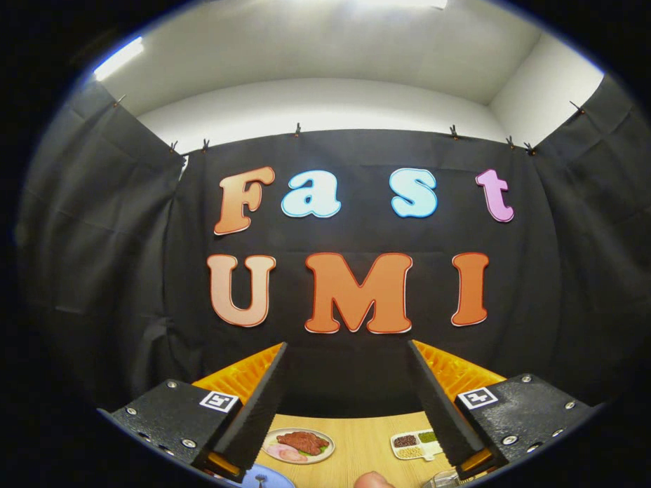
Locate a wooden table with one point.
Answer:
(357,451)

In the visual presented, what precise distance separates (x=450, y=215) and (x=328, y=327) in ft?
2.057

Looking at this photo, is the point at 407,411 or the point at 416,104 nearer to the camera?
the point at 407,411

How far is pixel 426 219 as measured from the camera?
75.1cm

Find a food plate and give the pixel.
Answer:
(298,446)

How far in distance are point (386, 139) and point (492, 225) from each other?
1.951 ft

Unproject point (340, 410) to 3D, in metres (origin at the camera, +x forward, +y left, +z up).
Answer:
(0.633, -0.034, -0.704)

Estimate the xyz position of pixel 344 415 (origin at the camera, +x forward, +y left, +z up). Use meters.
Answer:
(0.623, -0.046, -0.732)

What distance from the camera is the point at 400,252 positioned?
2.429 feet

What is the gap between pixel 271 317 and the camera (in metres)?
0.765

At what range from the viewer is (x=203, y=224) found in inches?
35.40

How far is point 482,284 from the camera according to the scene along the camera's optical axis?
665 mm

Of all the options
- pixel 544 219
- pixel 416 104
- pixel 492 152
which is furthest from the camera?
pixel 416 104

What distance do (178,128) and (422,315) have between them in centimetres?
179.5

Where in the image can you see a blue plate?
(273, 479)

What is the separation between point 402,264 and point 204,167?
102.7 cm

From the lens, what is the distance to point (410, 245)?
74.1cm

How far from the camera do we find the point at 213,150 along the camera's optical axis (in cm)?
99.5

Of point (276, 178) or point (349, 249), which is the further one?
point (276, 178)

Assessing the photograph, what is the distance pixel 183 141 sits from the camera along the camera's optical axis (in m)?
1.052
